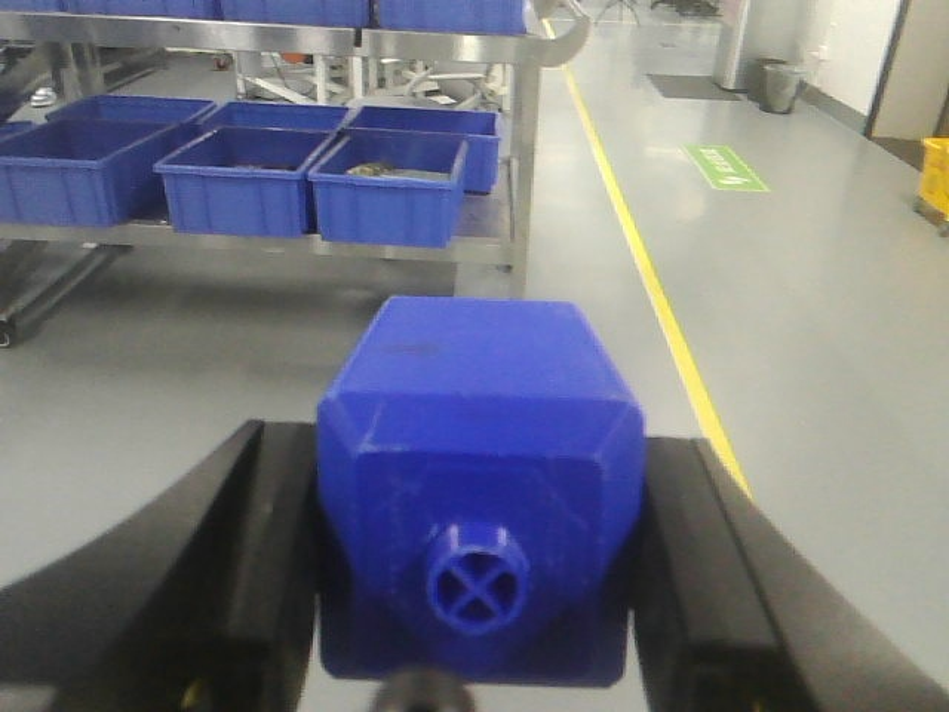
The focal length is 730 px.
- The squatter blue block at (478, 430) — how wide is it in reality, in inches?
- Probably around 1.6 inches.
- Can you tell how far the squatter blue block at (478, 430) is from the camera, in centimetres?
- The camera is 9.1 centimetres from the squatter blue block at (478, 430).
